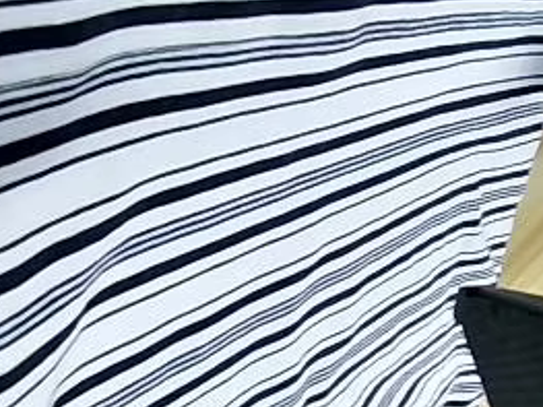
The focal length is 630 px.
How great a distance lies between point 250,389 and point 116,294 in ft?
0.223

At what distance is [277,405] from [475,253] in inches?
5.19

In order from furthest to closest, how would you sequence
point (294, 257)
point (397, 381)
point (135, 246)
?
point (397, 381) > point (294, 257) > point (135, 246)

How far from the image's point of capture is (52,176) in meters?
0.104

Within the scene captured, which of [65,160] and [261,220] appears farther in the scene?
[261,220]

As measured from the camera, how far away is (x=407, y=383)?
28.0 cm

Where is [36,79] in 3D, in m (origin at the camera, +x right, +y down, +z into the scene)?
(-0.038, -0.020, 0.099)

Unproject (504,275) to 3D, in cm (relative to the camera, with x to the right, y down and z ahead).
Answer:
(12.6, 4.1, 37.0)

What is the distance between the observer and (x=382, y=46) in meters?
0.186

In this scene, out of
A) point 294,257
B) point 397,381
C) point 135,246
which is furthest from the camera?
point 397,381

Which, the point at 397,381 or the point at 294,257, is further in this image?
the point at 397,381

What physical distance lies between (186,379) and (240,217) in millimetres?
44

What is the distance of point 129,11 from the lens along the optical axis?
0.368 feet

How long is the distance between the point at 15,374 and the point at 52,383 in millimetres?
14

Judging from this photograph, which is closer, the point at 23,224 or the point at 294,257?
the point at 23,224

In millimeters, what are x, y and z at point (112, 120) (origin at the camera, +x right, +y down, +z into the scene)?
(-29, -15, 115)

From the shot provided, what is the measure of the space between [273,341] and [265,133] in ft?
0.213

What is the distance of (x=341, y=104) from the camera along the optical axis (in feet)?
0.585

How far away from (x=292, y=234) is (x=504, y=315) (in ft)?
0.297

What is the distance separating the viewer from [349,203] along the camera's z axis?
0.198m

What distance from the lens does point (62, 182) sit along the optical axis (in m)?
0.105

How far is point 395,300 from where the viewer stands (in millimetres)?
243

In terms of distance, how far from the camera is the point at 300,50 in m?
0.157
